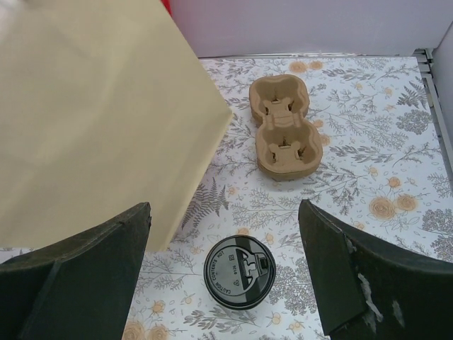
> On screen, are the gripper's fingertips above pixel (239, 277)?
Yes.
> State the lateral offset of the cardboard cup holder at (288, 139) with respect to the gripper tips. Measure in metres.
From here, 0.111 m to the right.
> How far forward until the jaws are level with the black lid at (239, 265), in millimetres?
Looks like 52 mm.
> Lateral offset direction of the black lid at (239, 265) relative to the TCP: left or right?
That's right.
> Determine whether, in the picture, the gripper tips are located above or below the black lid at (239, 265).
In the picture, the gripper tips are above the black lid at (239, 265).
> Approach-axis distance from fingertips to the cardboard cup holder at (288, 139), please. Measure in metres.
0.287 m in the pointing direction.
